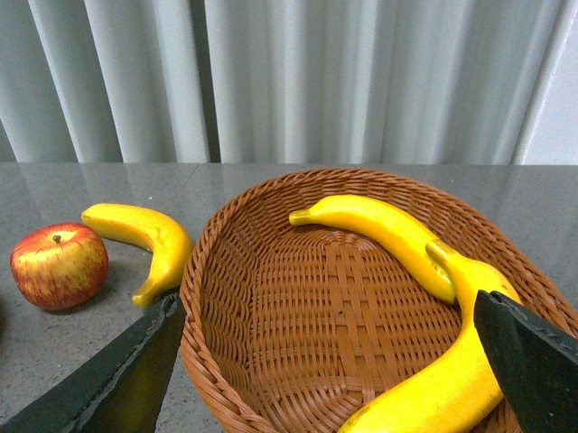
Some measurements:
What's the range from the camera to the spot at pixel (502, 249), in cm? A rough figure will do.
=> ~29 cm
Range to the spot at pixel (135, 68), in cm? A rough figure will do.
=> ~58 cm
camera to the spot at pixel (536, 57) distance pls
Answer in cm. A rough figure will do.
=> ~55 cm
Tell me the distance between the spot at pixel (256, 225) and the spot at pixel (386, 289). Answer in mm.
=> ~142 mm
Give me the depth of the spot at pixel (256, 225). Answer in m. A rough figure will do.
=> ~0.37 m
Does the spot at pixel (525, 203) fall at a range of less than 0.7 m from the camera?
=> Yes
